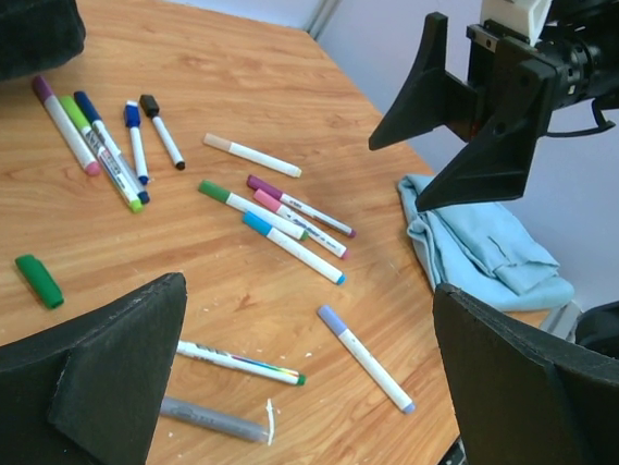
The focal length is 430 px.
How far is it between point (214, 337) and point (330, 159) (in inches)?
13.56

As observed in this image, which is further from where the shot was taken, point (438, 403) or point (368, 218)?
point (368, 218)

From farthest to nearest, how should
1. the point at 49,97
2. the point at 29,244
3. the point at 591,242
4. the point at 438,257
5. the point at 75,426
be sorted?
the point at 591,242, the point at 438,257, the point at 49,97, the point at 29,244, the point at 75,426

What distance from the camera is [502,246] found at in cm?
63.1

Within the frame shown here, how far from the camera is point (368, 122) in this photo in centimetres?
75.9

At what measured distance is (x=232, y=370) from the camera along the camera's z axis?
0.322 metres

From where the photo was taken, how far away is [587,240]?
2.268 feet

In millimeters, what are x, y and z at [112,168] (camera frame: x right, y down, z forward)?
(-174, -57, 375)

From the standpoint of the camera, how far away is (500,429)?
0.309 ft

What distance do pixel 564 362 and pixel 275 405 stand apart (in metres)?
0.276

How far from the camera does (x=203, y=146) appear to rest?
1.566 ft

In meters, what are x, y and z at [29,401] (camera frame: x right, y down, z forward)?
(-0.046, 0.027, 0.068)

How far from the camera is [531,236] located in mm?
746

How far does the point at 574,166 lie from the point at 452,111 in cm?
42.5

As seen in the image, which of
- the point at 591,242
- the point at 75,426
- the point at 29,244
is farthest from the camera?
the point at 591,242

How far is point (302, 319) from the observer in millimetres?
390

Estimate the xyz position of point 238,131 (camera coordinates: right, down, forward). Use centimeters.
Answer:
(-8.8, -12.6, 53.2)

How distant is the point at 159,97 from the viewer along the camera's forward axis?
49.2 cm

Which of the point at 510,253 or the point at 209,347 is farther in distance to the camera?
the point at 510,253

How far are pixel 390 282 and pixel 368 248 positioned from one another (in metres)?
0.049

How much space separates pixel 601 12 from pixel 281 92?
0.438m

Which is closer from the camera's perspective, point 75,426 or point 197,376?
point 75,426

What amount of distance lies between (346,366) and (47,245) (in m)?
0.262
